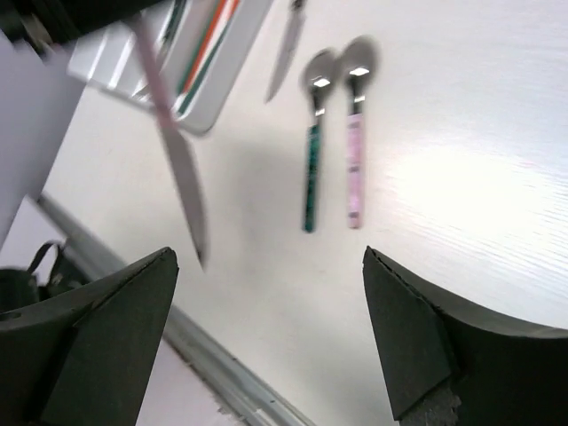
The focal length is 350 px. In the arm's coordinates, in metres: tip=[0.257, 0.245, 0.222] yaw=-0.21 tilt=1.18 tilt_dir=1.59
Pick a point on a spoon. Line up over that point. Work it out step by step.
Spoon: pixel (359, 57)
Going straight down, the gripper lands at: (385, 281)
Error right in the image ≈ -0.007 m
Error up in the image ≈ 0.236 m
Image right, in the arm's axes = (cos(yaw), sin(yaw)) = (cos(-0.21), sin(-0.21)) = (0.978, -0.208)
Image up, in the arm's axes = (-sin(yaw), cos(yaw)) = (0.208, 0.978)
Move = error right · image right + error up · image up = -0.007 · (0.978, -0.208) + 0.236 · (0.208, 0.978) = (0.042, 0.232) m
New position = tip + move = (0.257, 0.245) + (0.042, 0.232) = (0.299, 0.477) m
Distance to move = √(0.042² + 0.232²) = 0.236 m
Lined up before moving (within 0.02 m)? 0.236 ≥ 0.02, so no
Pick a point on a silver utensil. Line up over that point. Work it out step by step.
Silver utensil: pixel (296, 18)
Going straight down, the gripper lands at: (385, 281)
Error right in the image ≈ -0.083 m
Error up in the image ≈ 0.321 m
Image right, in the arm's axes = (cos(yaw), sin(yaw)) = (cos(-0.21), sin(-0.21)) = (0.978, -0.208)
Image up, in the arm's axes = (-sin(yaw), cos(yaw)) = (0.208, 0.978)
Move = error right · image right + error up · image up = -0.083 · (0.978, -0.208) + 0.321 · (0.208, 0.978) = (-0.014, 0.331) m
New position = tip + move = (0.257, 0.245) + (-0.014, 0.331) = (0.243, 0.576) m
Distance to move = √((-0.014)² + 0.331²) = 0.331 m
Lined up before moving (within 0.02 m)? 0.331 ≥ 0.02, so no
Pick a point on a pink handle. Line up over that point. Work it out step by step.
Pink handle: pixel (356, 120)
Going straight down, the gripper lands at: (385, 281)
Error right in the image ≈ -0.017 m
Error up in the image ≈ 0.165 m
Image right, in the arm's axes = (cos(yaw), sin(yaw)) = (cos(-0.21), sin(-0.21)) = (0.978, -0.208)
Image up, in the arm's axes = (-sin(yaw), cos(yaw)) = (0.208, 0.978)
Move = error right · image right + error up · image up = -0.017 · (0.978, -0.208) + 0.165 · (0.208, 0.978) = (0.018, 0.165) m
New position = tip + move = (0.257, 0.245) + (0.018, 0.165) = (0.275, 0.410) m
Distance to move = √(0.018² + 0.165²) = 0.166 m
Lined up before moving (within 0.02 m)? 0.166 ≥ 0.02, so no
